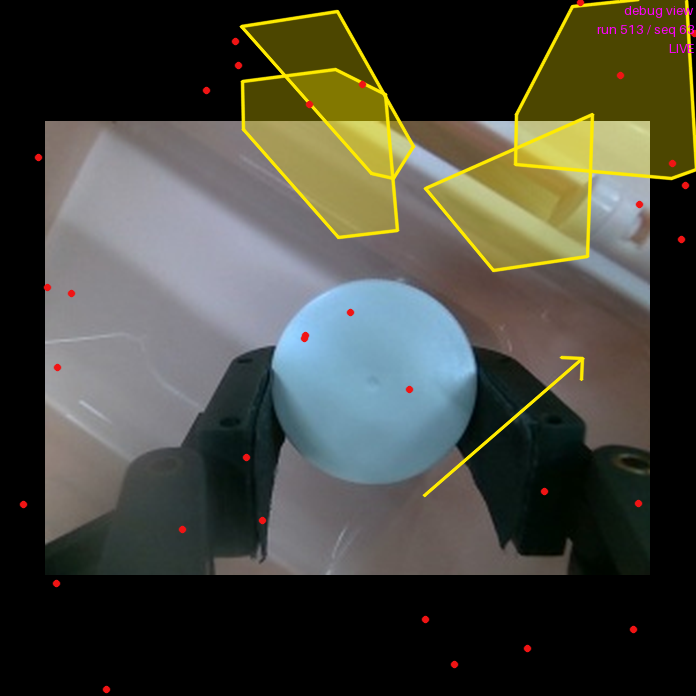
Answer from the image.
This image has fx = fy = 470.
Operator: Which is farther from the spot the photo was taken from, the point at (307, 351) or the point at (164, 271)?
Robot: the point at (164, 271)
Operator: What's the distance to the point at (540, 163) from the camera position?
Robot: 3.0 in
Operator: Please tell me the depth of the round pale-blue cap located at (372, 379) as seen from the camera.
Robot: 3.5 in
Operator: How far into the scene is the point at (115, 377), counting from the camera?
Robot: 8.4 in
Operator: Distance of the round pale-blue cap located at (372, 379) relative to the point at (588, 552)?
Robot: 1.7 in
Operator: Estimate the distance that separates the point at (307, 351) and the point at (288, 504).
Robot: 5.7 in
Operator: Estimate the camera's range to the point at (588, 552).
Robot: 2.8 in
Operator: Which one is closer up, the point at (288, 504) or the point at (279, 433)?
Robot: the point at (279, 433)
